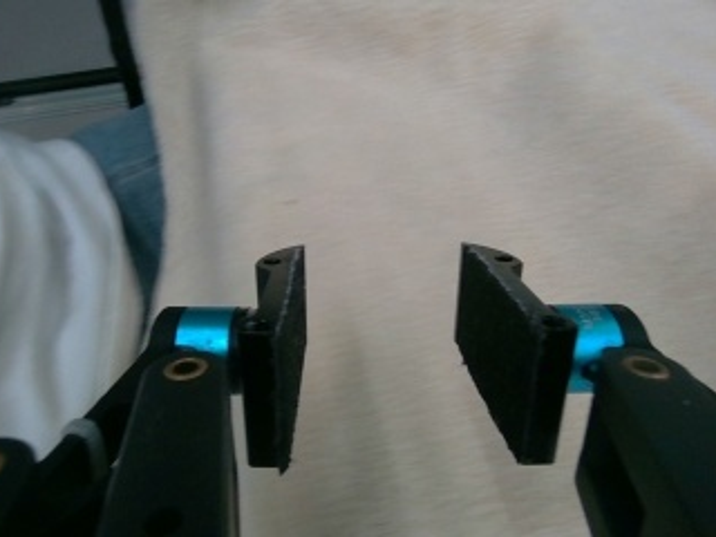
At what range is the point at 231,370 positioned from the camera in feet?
0.243

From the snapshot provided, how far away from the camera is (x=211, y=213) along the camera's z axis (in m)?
0.191

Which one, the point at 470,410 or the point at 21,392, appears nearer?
the point at 470,410

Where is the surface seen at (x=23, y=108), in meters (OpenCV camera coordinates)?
(-0.827, -0.396, 1.151)

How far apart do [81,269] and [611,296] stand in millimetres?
234

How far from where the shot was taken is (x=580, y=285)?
17.2cm

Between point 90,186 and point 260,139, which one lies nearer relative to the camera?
point 260,139

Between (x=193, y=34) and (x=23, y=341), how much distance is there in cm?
18.1

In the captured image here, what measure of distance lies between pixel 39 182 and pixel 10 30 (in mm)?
1529

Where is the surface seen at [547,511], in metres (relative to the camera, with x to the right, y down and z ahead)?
(0.049, 0.064, 0.130)

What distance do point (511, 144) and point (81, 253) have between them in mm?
214

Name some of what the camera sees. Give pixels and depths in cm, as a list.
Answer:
- towel (533,135): 21.9 cm

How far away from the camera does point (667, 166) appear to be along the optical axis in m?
0.207

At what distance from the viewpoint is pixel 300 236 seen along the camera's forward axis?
0.184 metres

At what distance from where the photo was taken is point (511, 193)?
198mm

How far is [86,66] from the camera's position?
1247 mm

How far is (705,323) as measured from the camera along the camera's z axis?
16.4cm

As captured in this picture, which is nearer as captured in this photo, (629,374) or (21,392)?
(629,374)
